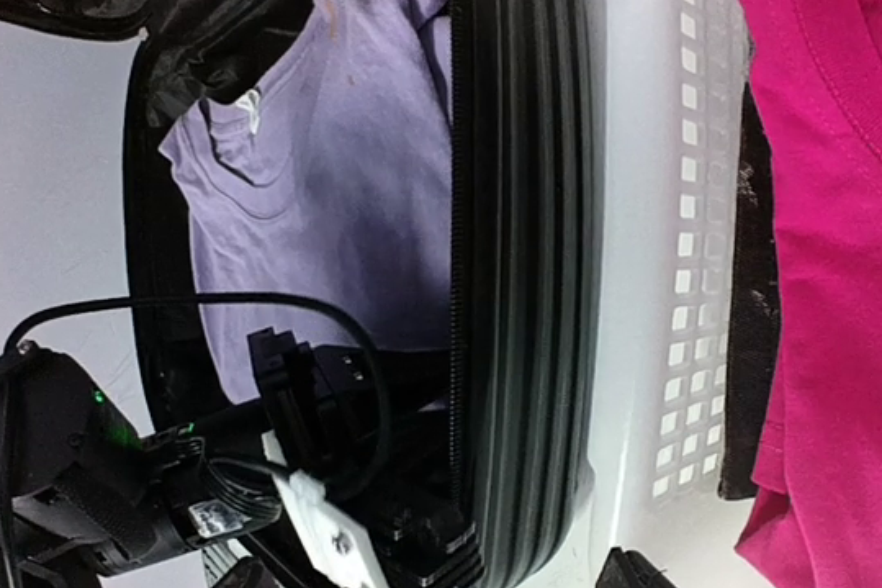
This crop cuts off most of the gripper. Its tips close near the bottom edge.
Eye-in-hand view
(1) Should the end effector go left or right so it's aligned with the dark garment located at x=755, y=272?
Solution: Right.
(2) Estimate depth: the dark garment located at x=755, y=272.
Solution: 153 millimetres.
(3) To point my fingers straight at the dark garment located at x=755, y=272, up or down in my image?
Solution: Up.
